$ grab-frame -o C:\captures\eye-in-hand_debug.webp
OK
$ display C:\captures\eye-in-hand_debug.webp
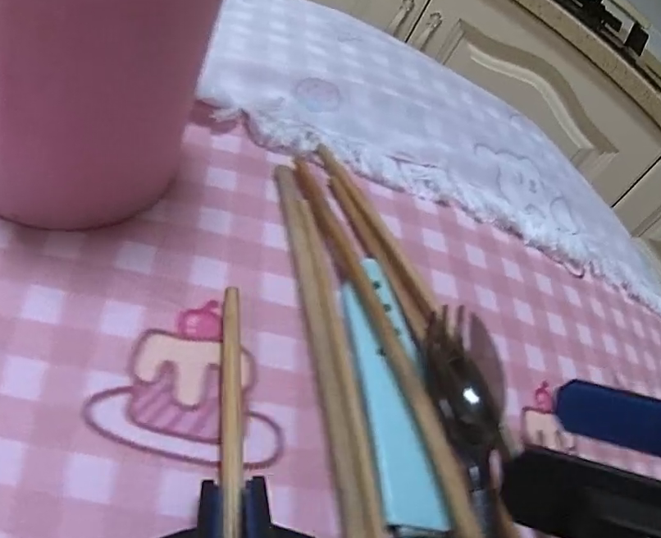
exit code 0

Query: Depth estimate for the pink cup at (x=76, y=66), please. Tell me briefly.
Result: Depth: 10.7 centimetres.
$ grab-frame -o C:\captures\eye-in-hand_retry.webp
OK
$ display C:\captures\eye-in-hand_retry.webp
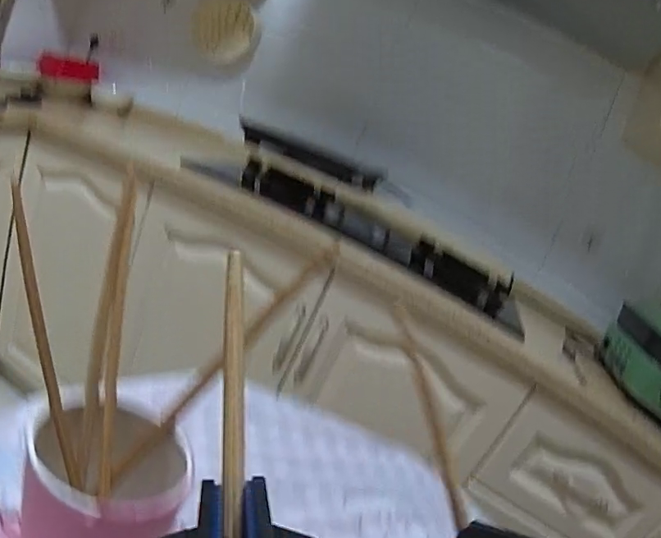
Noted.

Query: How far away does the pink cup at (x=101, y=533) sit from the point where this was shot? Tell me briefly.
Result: I'd say 17.0 centimetres.
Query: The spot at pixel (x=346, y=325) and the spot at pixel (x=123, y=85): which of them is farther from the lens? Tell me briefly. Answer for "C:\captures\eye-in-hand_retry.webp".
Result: I'd go with the spot at pixel (x=123, y=85).
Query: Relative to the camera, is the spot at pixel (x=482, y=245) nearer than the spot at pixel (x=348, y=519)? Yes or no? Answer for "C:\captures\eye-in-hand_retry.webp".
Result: No.
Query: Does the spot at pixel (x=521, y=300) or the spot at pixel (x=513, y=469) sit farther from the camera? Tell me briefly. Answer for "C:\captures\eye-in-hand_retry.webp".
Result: The spot at pixel (x=521, y=300), by depth.
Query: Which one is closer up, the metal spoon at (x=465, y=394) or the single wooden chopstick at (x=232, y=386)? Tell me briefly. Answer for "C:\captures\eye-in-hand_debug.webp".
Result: The closer one is the single wooden chopstick.
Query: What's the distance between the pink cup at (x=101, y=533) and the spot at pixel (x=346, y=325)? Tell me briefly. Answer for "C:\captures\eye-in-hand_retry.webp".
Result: Somewhere around 73.1 centimetres.
